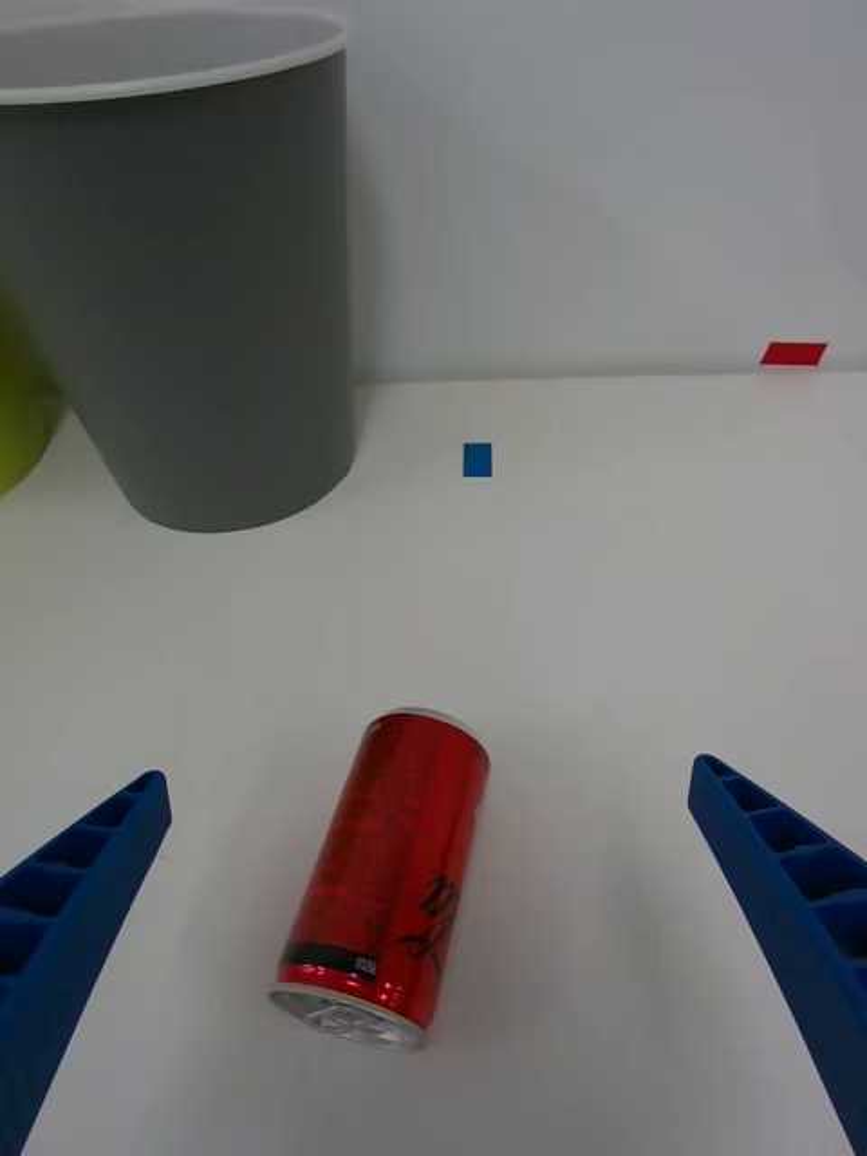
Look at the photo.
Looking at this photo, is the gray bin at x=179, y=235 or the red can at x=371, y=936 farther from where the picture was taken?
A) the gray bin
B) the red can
A
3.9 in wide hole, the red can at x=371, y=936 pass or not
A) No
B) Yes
B
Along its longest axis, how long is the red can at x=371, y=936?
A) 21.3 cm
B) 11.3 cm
B
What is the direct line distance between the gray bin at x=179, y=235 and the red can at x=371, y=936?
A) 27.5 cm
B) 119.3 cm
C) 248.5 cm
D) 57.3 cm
A
